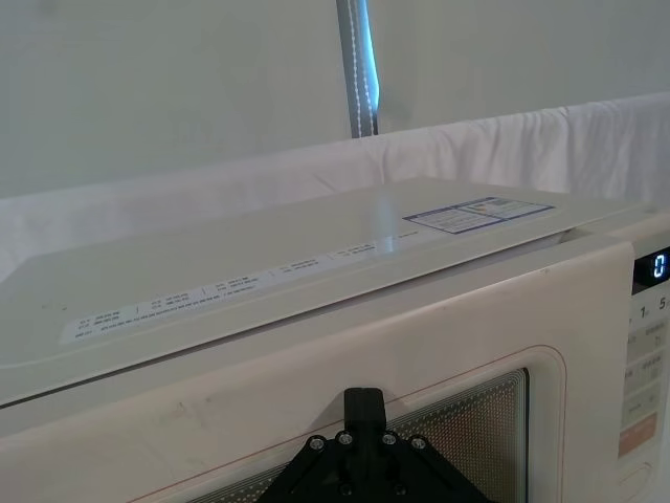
**Question:** Find the distance between the door @ <472, 334> and the camera. (in cm) Number only.
**Answer:** 19.2

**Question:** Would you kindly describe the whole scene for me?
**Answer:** A white microwave fills most of the view, with printed labels on its top and a control panel with a lit display on the right. Black gripper parts are visible at the bottom, in front of the microwave's door. Behind it are pale fabric and a light grey backdrop with a narrow bluish gap near the top.

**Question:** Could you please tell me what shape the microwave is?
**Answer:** Boxy and rectangular

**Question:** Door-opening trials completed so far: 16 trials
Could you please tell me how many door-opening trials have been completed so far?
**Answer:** So far, 16 trials have been completed.

**Question:** I'd like the distance from the camera to point <238, 385>. (in cm) Number only.
**Answer:** 16.5

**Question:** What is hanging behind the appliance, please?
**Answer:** Pale, white fabric

